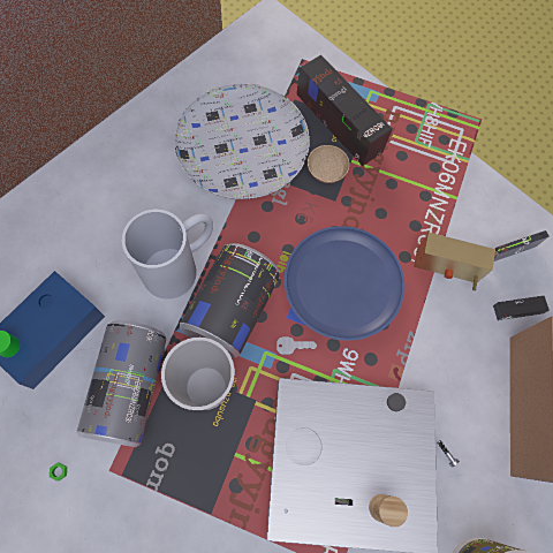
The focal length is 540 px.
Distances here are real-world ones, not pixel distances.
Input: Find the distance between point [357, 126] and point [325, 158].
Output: ~6 cm
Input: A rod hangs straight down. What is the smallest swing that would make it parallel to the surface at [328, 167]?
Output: ~90°
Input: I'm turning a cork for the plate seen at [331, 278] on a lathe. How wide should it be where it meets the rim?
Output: ~14 cm
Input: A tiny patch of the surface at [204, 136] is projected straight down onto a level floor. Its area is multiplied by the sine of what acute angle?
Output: ~90°
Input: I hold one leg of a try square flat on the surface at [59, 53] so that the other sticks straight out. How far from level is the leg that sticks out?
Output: ~0°
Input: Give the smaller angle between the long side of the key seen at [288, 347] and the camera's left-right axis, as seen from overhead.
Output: ~1°
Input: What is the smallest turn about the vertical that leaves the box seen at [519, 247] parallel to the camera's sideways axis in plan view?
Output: ~20°
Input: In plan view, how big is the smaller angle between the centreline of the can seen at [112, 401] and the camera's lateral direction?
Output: ~80°
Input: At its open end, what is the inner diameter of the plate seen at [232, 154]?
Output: ~17 cm
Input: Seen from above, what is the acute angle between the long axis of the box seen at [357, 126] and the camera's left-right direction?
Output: ~53°
